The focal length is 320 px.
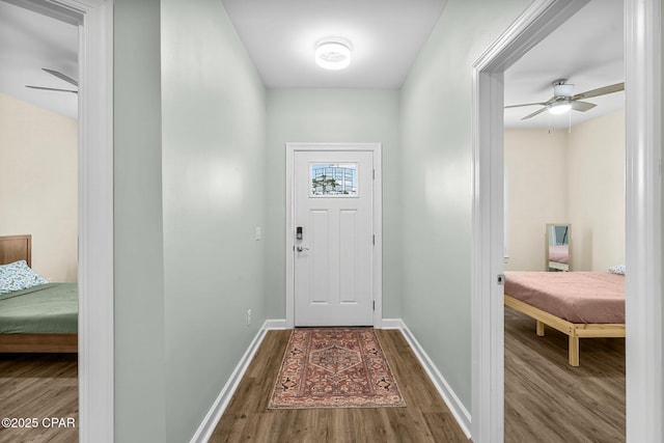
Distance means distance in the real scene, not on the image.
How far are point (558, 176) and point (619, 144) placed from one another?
0.91 metres

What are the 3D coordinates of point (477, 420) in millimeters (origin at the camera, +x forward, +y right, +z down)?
(1662, 758, 1037)

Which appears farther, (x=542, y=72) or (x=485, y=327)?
(x=542, y=72)

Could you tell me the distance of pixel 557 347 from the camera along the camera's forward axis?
302 centimetres

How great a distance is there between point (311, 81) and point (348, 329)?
2654 mm

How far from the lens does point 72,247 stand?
4.02 m

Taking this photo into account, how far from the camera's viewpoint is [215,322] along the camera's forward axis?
6.44 ft

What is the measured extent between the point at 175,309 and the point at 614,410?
2.69m

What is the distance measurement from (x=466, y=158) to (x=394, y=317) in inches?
86.8

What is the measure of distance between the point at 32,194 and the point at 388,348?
421 centimetres

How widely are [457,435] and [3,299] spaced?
3.79 metres

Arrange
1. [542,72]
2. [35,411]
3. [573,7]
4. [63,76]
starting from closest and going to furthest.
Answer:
[573,7] → [35,411] → [63,76] → [542,72]

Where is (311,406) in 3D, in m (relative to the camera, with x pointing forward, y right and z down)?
(2.04, -0.13, 1.18)

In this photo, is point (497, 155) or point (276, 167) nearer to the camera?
point (497, 155)

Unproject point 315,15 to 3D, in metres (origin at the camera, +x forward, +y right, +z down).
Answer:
(2.23, -0.11, -1.44)

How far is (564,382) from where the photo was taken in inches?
93.6

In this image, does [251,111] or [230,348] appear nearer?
[230,348]

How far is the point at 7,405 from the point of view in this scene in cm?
201

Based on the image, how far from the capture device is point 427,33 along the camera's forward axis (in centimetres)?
246

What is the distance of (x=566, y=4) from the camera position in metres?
1.14

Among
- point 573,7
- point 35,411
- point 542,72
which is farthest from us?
point 542,72

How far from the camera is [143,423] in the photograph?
4.53 feet

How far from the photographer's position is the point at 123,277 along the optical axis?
4.51 ft
